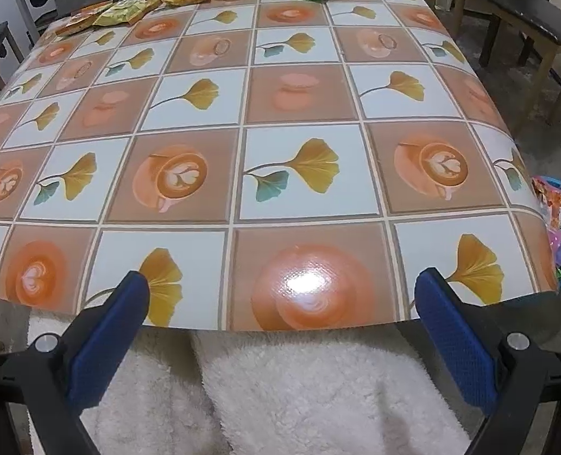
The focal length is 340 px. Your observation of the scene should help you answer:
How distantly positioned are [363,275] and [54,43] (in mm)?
635

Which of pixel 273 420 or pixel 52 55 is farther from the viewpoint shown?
pixel 52 55

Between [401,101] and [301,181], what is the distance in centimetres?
13.2

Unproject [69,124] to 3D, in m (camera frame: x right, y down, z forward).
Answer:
(-0.226, -0.102, 0.292)

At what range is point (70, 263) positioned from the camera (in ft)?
0.673

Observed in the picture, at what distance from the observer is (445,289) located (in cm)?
9.3

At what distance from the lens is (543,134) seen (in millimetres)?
888

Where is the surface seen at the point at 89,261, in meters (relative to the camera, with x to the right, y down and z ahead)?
(-0.133, 0.027, 0.206)

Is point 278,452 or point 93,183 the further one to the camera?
point 93,183

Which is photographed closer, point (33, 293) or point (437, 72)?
point (33, 293)

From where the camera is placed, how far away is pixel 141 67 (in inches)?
13.37

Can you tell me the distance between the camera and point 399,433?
15.5 cm

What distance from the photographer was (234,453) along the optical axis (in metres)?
0.175

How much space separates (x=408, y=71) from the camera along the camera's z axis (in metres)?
0.302

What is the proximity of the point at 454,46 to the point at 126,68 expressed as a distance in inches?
16.70

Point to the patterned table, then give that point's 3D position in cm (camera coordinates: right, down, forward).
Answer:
(271, 163), at (-0.7, -4.7, 24.3)

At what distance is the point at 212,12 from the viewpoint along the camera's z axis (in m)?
0.415

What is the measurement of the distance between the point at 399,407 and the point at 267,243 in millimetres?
130
